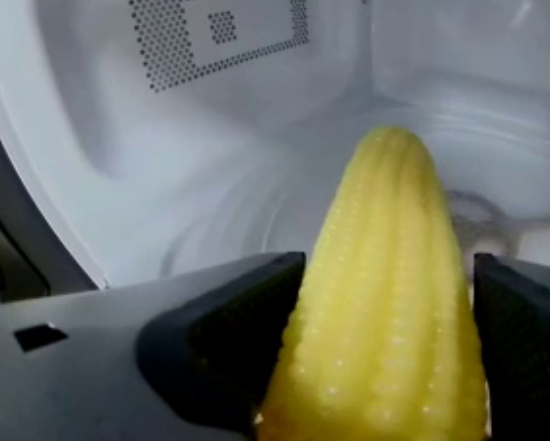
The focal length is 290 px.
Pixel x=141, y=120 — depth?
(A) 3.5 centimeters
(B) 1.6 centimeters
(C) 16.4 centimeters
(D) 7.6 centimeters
C
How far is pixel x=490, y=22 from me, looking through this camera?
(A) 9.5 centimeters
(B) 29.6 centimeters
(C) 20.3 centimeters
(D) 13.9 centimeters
D
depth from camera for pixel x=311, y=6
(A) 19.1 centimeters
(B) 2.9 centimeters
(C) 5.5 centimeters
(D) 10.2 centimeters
A
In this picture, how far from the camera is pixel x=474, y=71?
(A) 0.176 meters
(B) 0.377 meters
A
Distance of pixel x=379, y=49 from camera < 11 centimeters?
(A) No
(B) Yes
A
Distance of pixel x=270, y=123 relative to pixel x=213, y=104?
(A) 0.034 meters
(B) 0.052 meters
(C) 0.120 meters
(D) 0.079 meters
B
